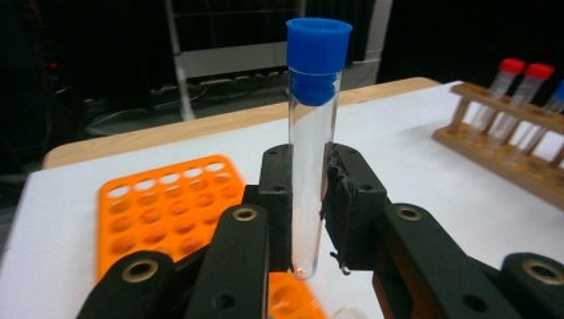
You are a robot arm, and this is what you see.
[request] The orange rack seen at (165, 205) and the spot at pixel (519, 168): which of them is farther from the lens?
[reply] spot at pixel (519, 168)
[request] Give me the depth of the spot at pixel (421, 83). In mm, please. Leave out the unit.
[reply] 687
[request] is the blue-capped test tube seen at (313, 145) further away than 50 mm from cam
[reply] yes
[request] Give me the depth of the spot at pixel (97, 88). In mm, please. Leave out the unit.
[reply] 1702
[request] Where along the depth axis is the spot at pixel (370, 118), counting from the camera (mm)? Leave out the unit.
[reply] 491
[request] Work out how far the spot at pixel (91, 266) is from the camera's viewpoint. In mm, please. Leave out the unit.
[reply] 251
[request] Which is more close to camera, the spot at pixel (87, 215) or the spot at pixel (132, 242)?
[reply] spot at pixel (132, 242)
